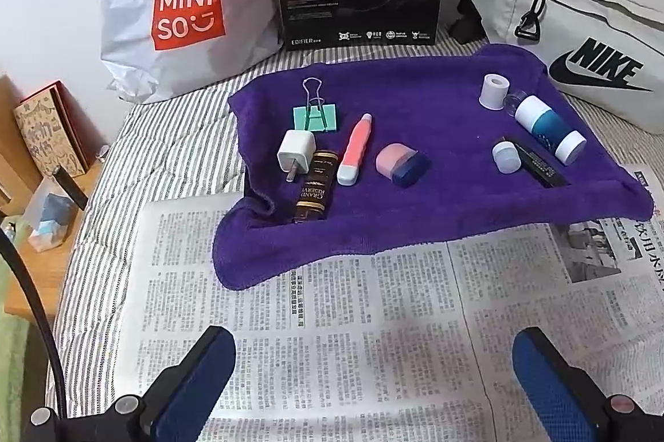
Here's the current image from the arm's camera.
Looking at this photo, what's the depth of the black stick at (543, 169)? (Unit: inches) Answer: 11.8 in
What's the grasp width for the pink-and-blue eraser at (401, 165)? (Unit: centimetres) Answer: 4.0 cm
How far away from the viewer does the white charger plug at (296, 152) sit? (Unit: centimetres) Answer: 28.5 cm
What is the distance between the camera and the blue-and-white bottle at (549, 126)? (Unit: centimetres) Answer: 30.7 cm
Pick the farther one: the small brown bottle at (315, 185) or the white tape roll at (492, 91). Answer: The white tape roll
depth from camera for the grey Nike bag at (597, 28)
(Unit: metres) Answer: 0.308 m
